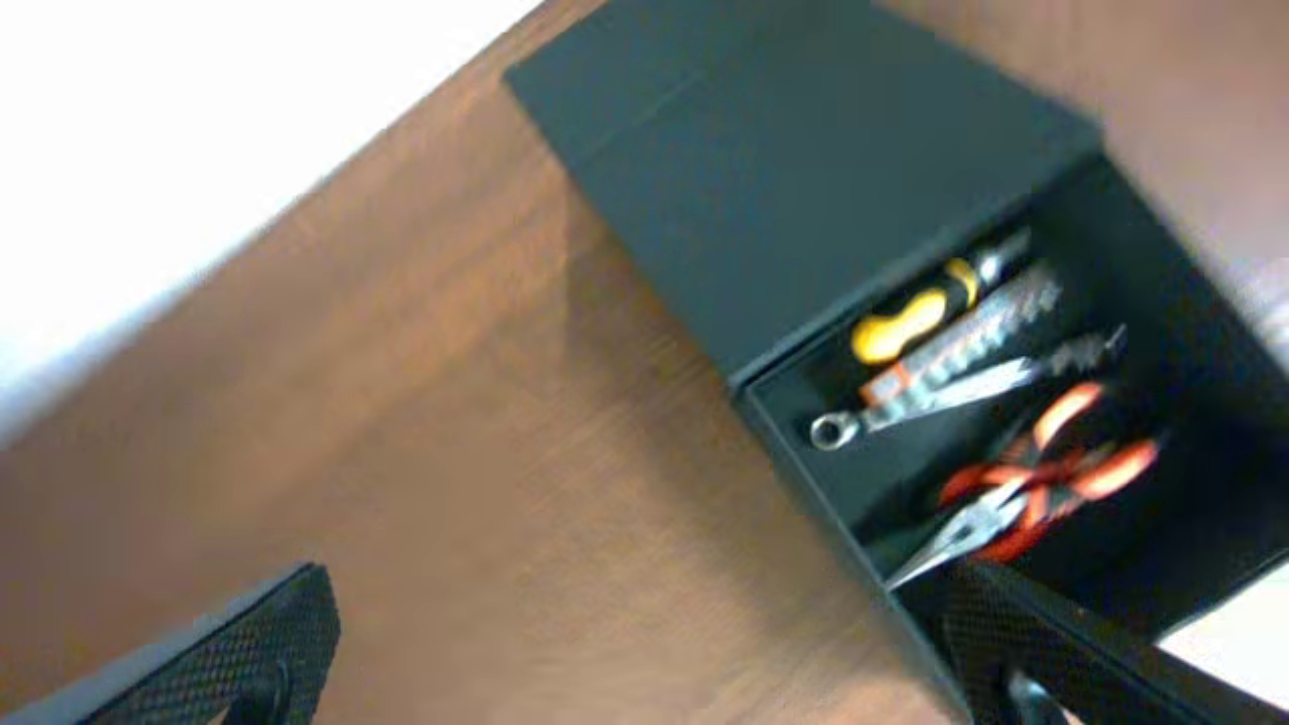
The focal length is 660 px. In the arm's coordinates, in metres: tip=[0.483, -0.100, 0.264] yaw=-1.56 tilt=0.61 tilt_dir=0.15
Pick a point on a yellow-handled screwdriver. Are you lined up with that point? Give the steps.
Yellow-handled screwdriver: pixel (941, 299)
Spot straight below the gripper: (691, 498)
Gap right in the image: about 0.129 m
Gap up in the image: about 0.104 m
Image right, in the arm's axes = (cos(yaw), sin(yaw)) = (cos(-1.56), sin(-1.56)) = (0.011, -1.000)
Image up, in the arm's axes = (-sin(yaw), cos(yaw)) = (1.000, 0.011)
Move = gap right * image right + gap up * image up = 0.129 * (0.011, -1.000) + 0.104 * (1.000, 0.011) = (0.105, -0.128) m
New position = tip + move = (0.483, -0.100) + (0.105, -0.128) = (0.588, -0.228) m
Length of the move = sqrt(0.105^2 + (-0.128)^2) = 0.166 m
Lined up (within 0.02 m)? 0.166 >= 0.02, so no
